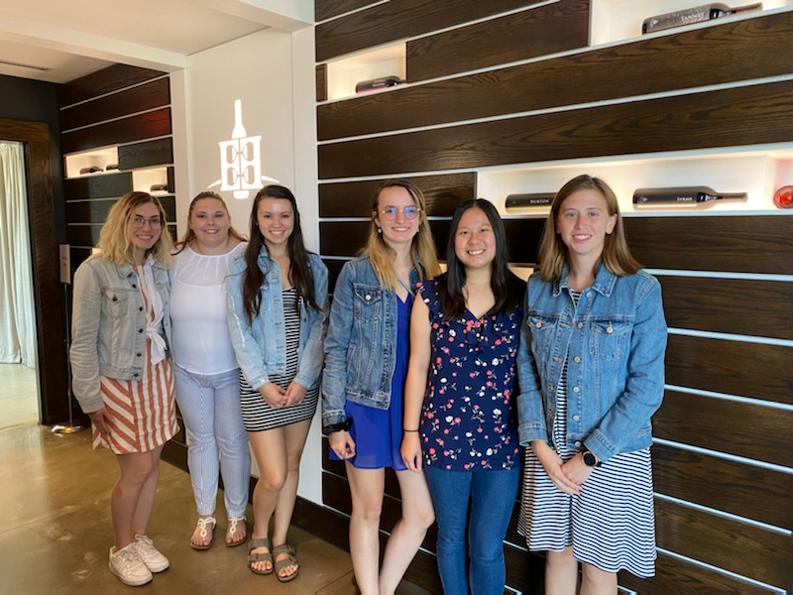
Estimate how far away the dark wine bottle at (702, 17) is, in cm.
167.9
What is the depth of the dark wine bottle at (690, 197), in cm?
175.5
